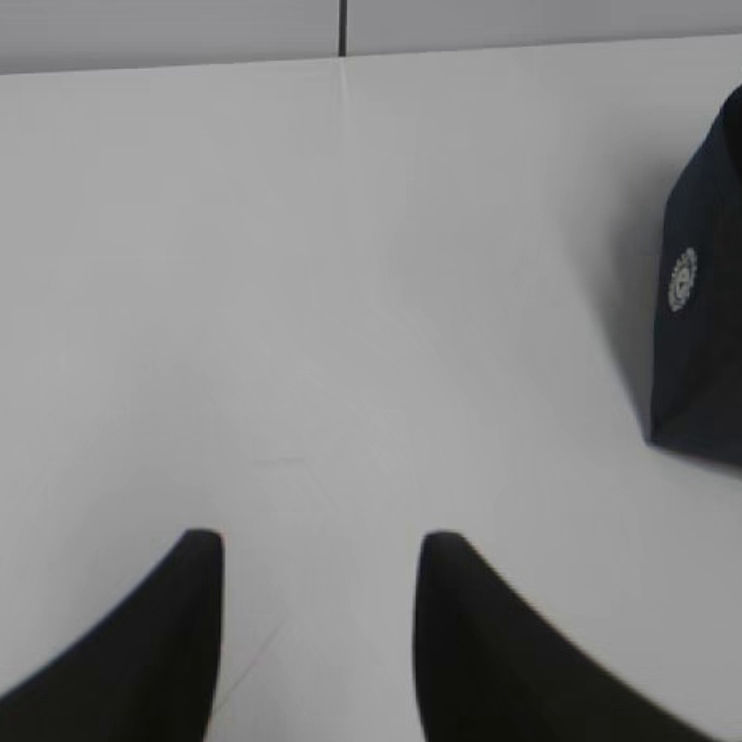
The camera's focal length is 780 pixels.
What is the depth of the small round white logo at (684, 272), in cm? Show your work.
Physical size ≈ 3.4 cm
Opposite edges: (673, 312), (691, 249)
Apparent size = sqrt((691 - 673)^2 + (312 - 249)^2) = 66 px
Depth = focal length * physical size / apparent size = 780 * 3.4 / 66 = 40.2 cm
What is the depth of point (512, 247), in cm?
52.7
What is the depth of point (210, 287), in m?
0.501
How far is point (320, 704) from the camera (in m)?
0.330
